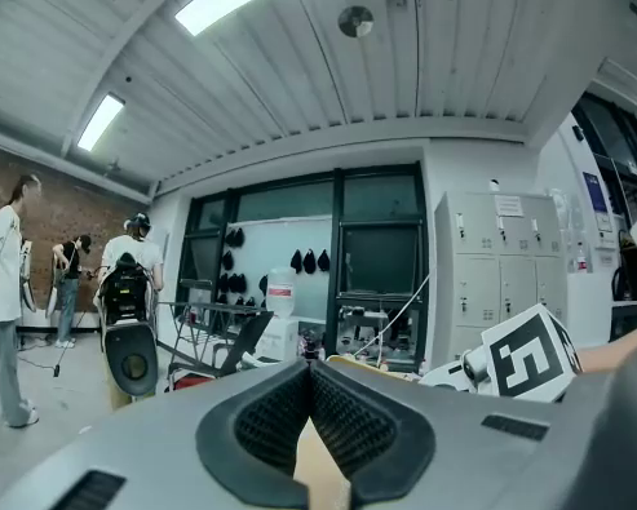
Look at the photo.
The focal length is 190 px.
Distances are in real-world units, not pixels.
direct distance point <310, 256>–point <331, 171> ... 1.31 m
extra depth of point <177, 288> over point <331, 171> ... 0.51 m
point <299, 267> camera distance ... 2.60 m
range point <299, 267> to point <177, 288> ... 2.63 m
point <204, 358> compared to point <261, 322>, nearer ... Point <261, 322>
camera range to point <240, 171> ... 2.83 m
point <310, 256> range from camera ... 2.57 m
